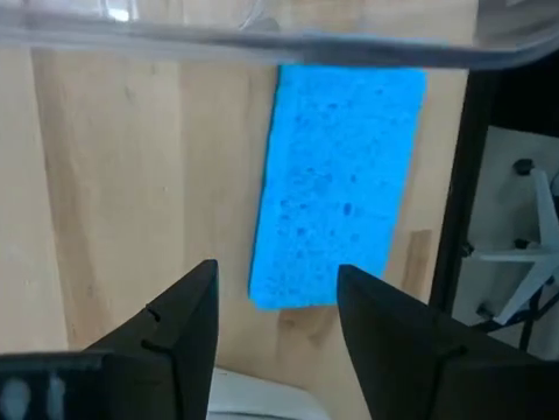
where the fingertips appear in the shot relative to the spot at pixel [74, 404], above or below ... above
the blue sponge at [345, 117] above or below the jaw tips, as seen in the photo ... above
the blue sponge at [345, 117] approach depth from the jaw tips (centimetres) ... 5
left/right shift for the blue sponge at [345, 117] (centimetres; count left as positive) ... -3
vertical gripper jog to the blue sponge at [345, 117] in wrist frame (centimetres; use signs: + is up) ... 4
